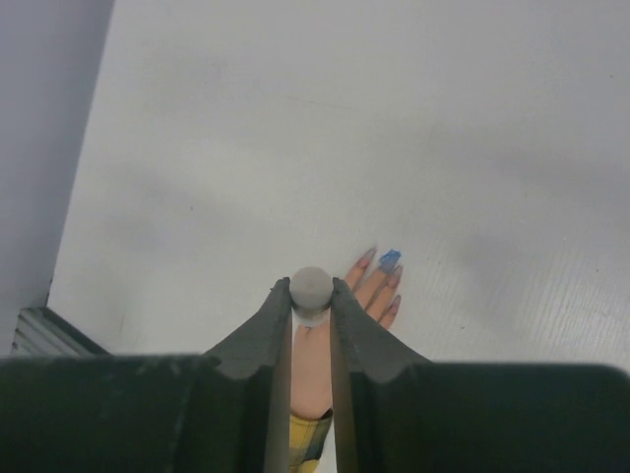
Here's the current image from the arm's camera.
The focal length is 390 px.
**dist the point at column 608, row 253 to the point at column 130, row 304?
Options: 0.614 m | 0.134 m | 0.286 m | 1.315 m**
0.614 m

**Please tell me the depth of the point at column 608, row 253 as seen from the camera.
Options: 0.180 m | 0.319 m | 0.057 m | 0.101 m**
0.319 m

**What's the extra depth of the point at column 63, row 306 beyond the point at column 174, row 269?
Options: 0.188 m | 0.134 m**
0.134 m

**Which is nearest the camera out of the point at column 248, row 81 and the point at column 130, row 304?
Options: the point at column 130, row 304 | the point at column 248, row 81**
the point at column 248, row 81

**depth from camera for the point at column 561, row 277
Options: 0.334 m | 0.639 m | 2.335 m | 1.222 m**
0.334 m

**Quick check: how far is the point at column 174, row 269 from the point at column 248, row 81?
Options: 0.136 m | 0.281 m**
0.281 m

